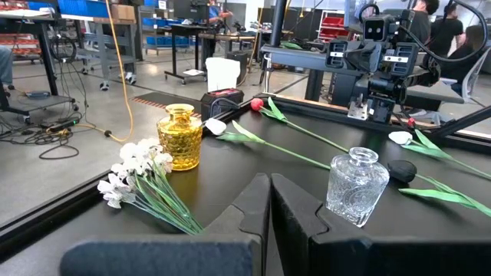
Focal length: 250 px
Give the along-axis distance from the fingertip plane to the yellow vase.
27.4 cm

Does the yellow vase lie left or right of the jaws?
left

